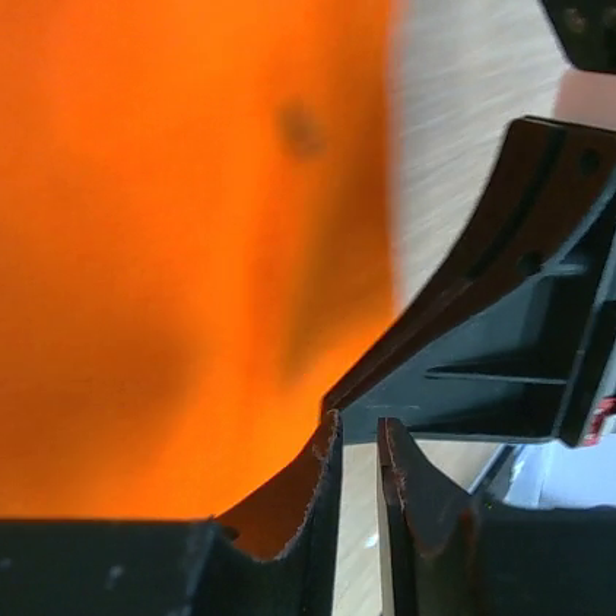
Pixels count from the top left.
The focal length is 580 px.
Question: Compute the distance between the fingertips and the orange cloth seen at column 148, row 247. Measure in meters.
Answer: 0.075 metres

